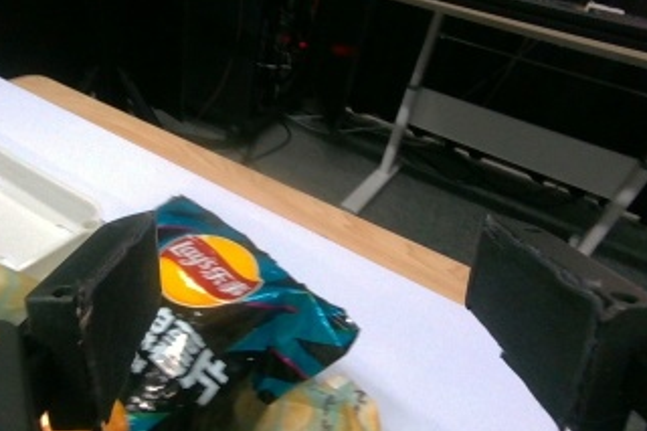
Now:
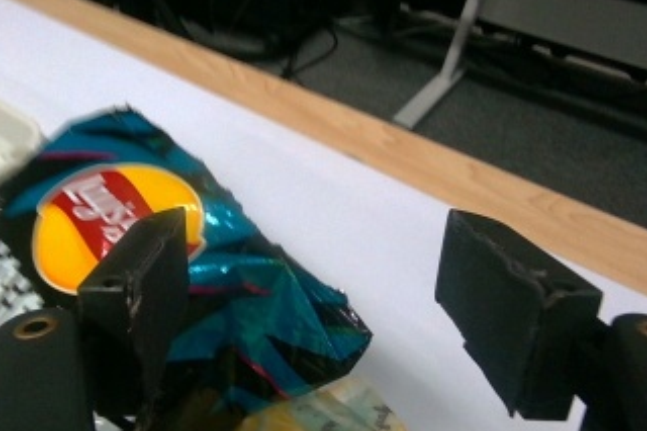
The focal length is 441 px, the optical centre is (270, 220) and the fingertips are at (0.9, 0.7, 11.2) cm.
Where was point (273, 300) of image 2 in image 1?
[301, 315]
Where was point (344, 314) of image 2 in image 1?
[343, 321]
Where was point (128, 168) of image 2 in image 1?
[205, 237]
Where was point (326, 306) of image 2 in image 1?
[332, 317]
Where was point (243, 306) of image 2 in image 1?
[283, 319]
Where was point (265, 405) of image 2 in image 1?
[287, 389]
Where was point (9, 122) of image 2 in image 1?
[68, 199]
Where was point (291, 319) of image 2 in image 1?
[311, 326]
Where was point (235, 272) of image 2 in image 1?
[280, 297]
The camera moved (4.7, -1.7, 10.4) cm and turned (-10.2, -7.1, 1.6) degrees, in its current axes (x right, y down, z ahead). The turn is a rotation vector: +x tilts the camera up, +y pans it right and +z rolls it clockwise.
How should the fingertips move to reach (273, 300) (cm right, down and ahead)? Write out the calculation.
Same point in image 1: (301, 315)
Lens distortion: small
Corrected for the turn = (301, 315) rotated by (10.2, 7.1, -1.6) degrees = (357, 234)
Disparity in x = 357 - 273 = 84 px
Pixels from centre = 357 - 270 = 87 px
Depth = (focal length * move right - pixels from centre * move ahead) / disparity = (441 * 4.7 - 87 * 10.4) / 84 = (2072.7 - 904.8) / 84 = 1167.9 / 84 = 13.9 cm
Right of the camera = (x - centre x) * depth / focal length = (273 - 270) * 13.9 / 441 = 0.1 cm
Down from the camera = (y - centre y) * depth / focal length = (300 - 220) * 13.9 / 441 = 2.5 cm
Offset = (right, down, depth) - fingertips = (0.1, 2.5, 13.9) - (0.9, 0.7, 11.2) = (-0.8, 1.8, 2.7) cm
Would the fingertips close on that exact spot? no
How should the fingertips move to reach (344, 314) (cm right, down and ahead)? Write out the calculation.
Same point in image 1: (343, 321)
Lens distortion: small
Corrected for the turn = (343, 321) rotated by (10.2, 7.1, -1.6) degrees = (400, 240)
Disparity in y = 240 - 314 = -74 px
Pixels from centre = 240 - 220 = 20 px
Depth = (focal length * move down - pixels from centre * move ahead) / disparity = (441 * (-1.7) - 20 * 10.4) / (-74) = (-749.7 - 208) / (-74) = -957.7 / (-74) = 12.9 cm
Right of the camera = (x - centre x) * depth / focal length = (344 - 270) * 12.9 / 441 = 2.2 cm
Down from the camera = (y - centre y) * depth / focal length = (314 - 220) * 12.9 / 441 = 2.7 cm
Offset = (right, down, depth) - fingertips = (2.2, 2.7, 12.9) - (0.9, 0.7, 11.2) = (1.3, 2.0, 1.7) cm
Would the fingertips close on that exact spot? no
